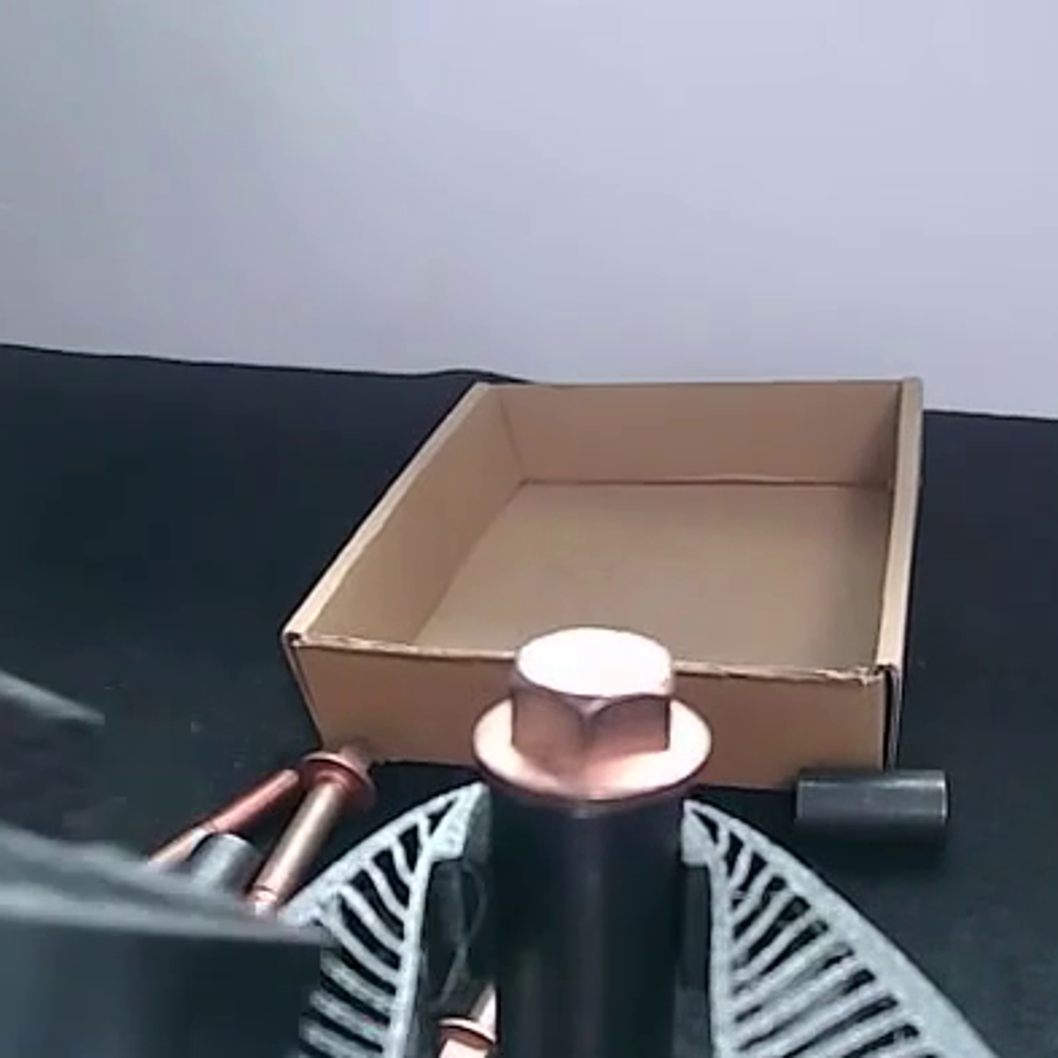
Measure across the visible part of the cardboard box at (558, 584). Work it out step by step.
Actual size ~ 15.8 cm
Opposite edges: (319, 584), (908, 584)
Size in pixels = 908 - 319 = 589 px
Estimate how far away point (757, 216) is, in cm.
45.1
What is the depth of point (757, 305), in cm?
47.0
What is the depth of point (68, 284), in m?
0.584
